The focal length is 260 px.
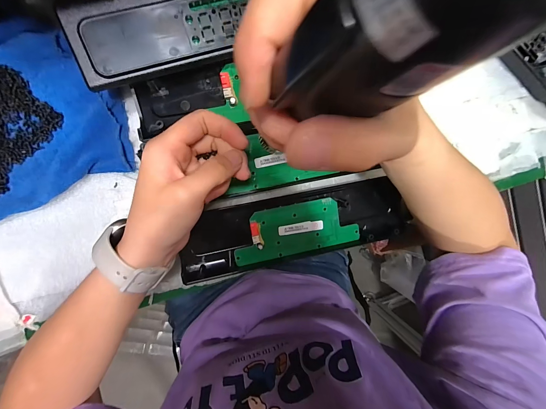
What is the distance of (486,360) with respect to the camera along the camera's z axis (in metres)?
0.201

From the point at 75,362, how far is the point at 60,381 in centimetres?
2.5

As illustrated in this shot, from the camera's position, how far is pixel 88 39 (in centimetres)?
19.1

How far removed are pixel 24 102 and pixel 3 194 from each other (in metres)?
0.086

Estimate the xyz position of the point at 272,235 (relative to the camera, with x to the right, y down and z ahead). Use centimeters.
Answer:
(-0.1, 3.2, 28.0)

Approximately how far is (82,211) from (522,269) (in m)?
0.417

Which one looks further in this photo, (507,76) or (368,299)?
(368,299)

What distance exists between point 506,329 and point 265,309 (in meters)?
0.272

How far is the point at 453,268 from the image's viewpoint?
0.255 metres

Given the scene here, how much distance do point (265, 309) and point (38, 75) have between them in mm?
368

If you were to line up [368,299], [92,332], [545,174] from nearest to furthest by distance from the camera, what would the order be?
[92,332]
[545,174]
[368,299]

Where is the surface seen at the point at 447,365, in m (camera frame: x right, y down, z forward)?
(0.145, 0.134, 0.219)

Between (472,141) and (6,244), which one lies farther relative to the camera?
(472,141)

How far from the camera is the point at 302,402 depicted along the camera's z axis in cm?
23.3

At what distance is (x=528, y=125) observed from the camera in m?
0.322

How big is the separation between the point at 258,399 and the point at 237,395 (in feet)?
0.070

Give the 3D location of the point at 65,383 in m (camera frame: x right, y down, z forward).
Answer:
(-0.180, 0.155, 0.229)

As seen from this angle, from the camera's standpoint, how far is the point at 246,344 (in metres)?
0.338

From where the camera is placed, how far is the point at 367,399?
217 millimetres

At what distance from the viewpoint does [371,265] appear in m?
1.174

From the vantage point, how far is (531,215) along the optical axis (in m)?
0.393

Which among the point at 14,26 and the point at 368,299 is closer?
the point at 14,26

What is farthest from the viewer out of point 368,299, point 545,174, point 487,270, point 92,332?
point 368,299
